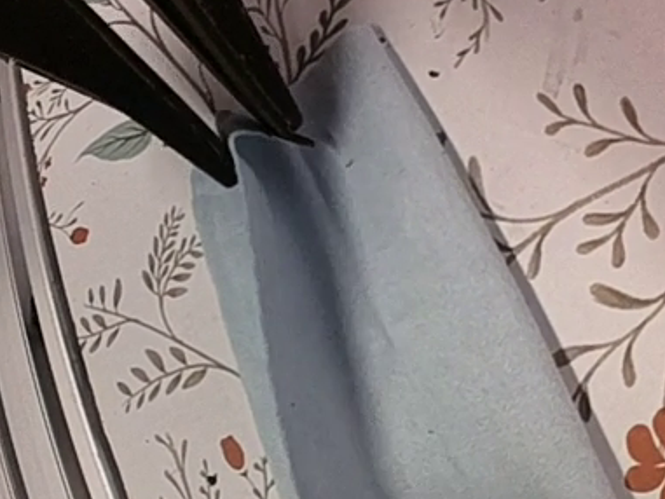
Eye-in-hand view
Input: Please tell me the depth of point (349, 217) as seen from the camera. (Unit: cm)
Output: 13.4 centimeters
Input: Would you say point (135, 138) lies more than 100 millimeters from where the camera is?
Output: Yes
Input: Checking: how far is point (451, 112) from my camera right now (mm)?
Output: 131 millimeters
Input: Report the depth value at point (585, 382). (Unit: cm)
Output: 10.5 centimeters
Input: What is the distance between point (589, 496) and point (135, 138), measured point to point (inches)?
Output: 6.1 inches
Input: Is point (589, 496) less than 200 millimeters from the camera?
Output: Yes
